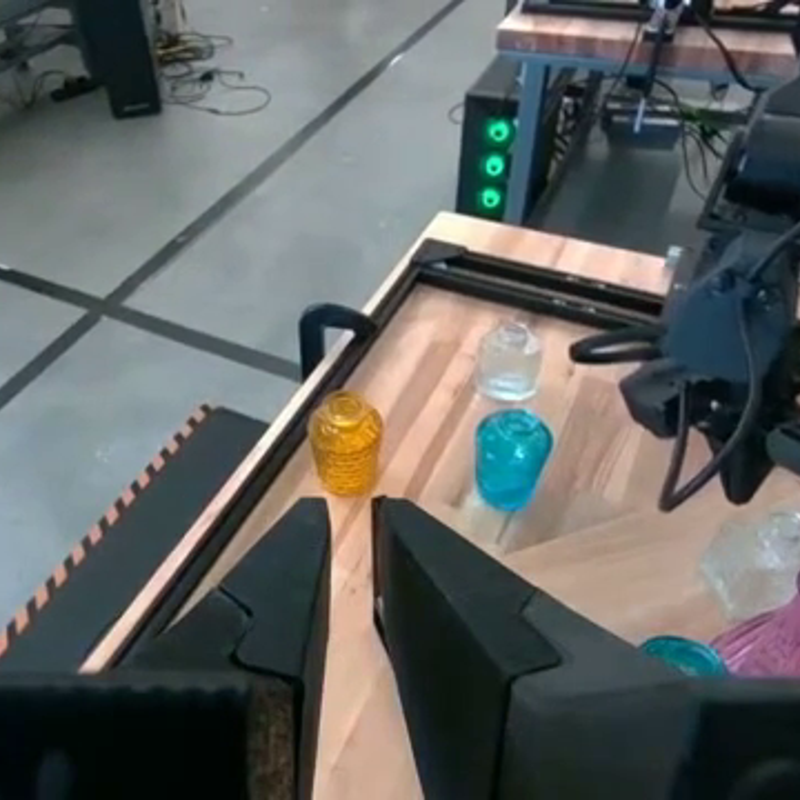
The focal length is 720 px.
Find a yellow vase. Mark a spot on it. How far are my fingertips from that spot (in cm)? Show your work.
Where the fingertips would meet: pixel (362, 532), depth ≈ 11.0 cm
Yellow vase: pixel (347, 425), depth ≈ 67.9 cm
Forward = object depth - fingertip depth = 67.9 - 11.0 = 56.9 cm
Right of the fingertips ≈ 3.9 cm
Down from the fingertips ≈ -0.1 cm
Total distance = sqrt(forward^2 + right^2 + down^2) = sqrt(56.9^2 + 3.9^2 + (-0.1)^2) = 57.0 cm
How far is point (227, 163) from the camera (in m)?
3.166
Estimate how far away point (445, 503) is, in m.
0.720
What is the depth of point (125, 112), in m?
3.589
